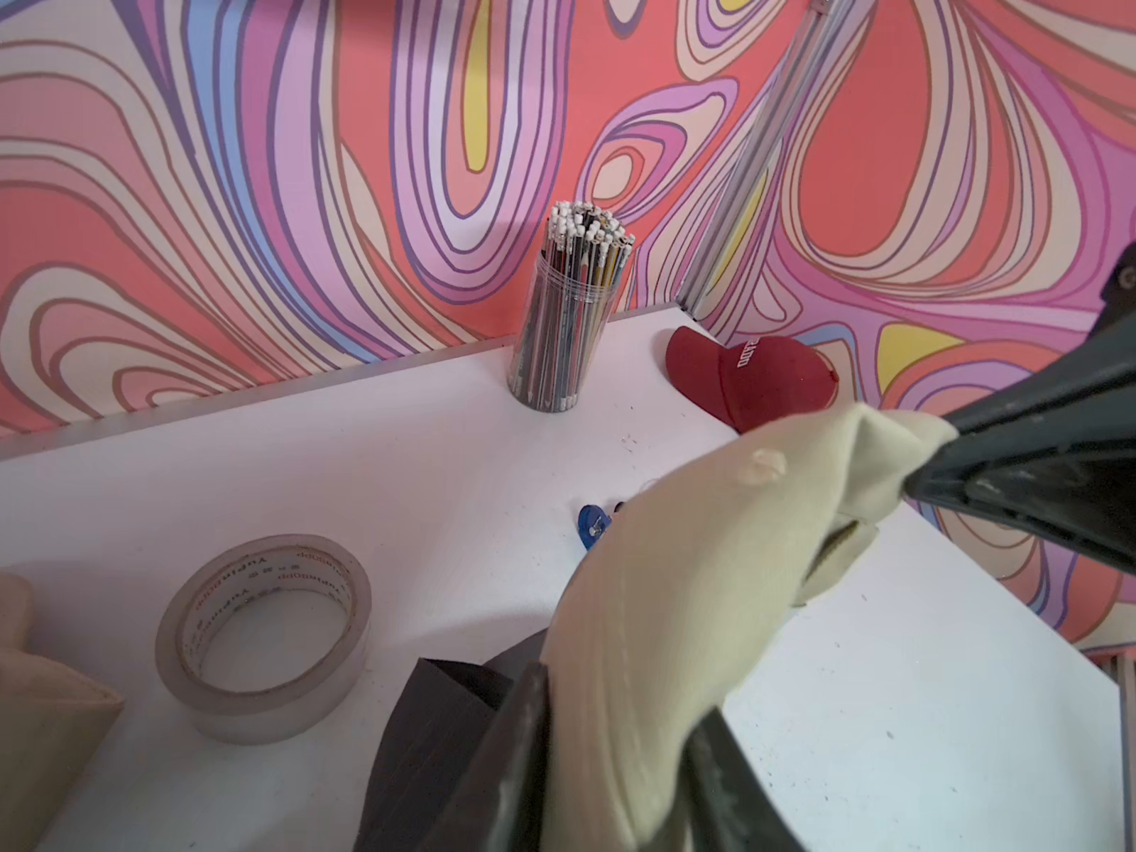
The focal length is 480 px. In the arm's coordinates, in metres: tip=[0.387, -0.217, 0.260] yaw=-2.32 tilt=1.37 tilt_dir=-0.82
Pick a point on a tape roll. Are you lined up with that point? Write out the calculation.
Tape roll: at (282, 563)
Spot straight below the gripper: below the picture
Offset right in the picture ≈ -0.138 m
Offset up in the picture ≈ 0.135 m
Picture right, in the arm's axes = (cos(yaw), sin(yaw)) = (cos(-2.32), sin(-2.32)) = (-0.681, -0.732)
Picture up, in the arm's axes = (-sin(yaw), cos(yaw)) = (0.732, -0.681)
Move = offset right × picture right + offset up × picture up = -0.138 × (-0.681, -0.732) + 0.135 × (0.732, -0.681) = (0.193, 0.009) m
Target = tip + move = (0.387, -0.217) + (0.193, 0.009) = (0.580, -0.208) m
Distance to move = √(0.193² + 0.009²) = 0.193 m
Lined up (within 0.02 m)? 0.193 ≥ 0.02, so no
